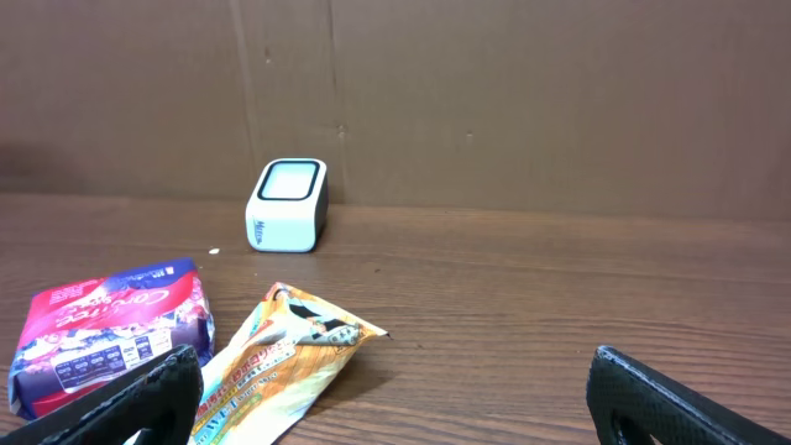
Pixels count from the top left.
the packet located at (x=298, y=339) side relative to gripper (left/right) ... left
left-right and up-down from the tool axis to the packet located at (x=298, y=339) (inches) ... left: 2.7; down: 4.9
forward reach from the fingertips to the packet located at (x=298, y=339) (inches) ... 6.0
